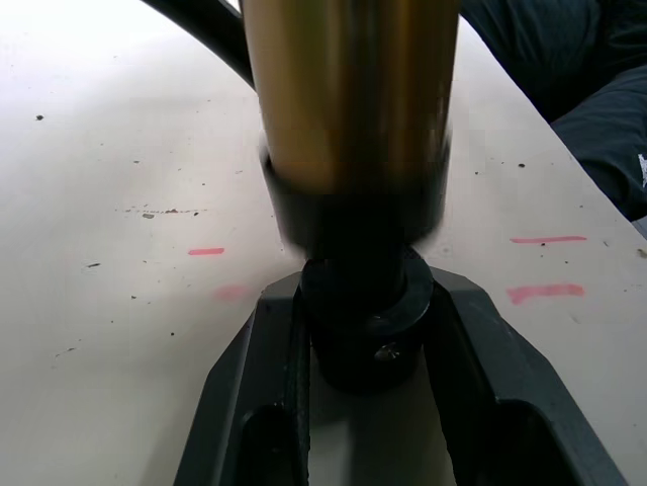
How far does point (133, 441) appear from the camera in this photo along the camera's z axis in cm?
8.6

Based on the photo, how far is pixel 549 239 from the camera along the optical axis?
0.415 ft

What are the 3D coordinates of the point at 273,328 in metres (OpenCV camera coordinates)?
(-0.009, 0.015, 0.070)

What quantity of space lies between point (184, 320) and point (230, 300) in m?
0.013

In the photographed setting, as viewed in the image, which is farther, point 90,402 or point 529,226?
point 529,226

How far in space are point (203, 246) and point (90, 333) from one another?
40 mm

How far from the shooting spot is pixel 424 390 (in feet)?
0.296

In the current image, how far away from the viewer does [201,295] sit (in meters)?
0.114

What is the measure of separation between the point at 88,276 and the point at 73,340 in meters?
0.023

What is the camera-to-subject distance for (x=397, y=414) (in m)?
0.087

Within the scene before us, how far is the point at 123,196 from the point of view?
0.147 metres

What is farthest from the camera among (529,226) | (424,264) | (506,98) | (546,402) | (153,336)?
(506,98)

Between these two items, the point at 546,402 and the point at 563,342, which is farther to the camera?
the point at 563,342

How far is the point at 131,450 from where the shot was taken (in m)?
0.085

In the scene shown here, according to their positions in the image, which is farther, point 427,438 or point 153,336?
point 153,336

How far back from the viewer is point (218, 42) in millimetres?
65

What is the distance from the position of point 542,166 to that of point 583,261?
0.169 feet

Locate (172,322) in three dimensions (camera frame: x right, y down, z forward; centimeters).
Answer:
(-4.2, 2.1, 10.8)

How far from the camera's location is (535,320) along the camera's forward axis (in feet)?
0.347

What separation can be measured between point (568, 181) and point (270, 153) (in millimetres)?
131

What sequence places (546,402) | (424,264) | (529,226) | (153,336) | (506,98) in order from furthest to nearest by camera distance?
(506,98)
(529,226)
(153,336)
(424,264)
(546,402)

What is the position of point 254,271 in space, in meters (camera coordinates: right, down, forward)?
(-0.021, 0.009, 0.120)
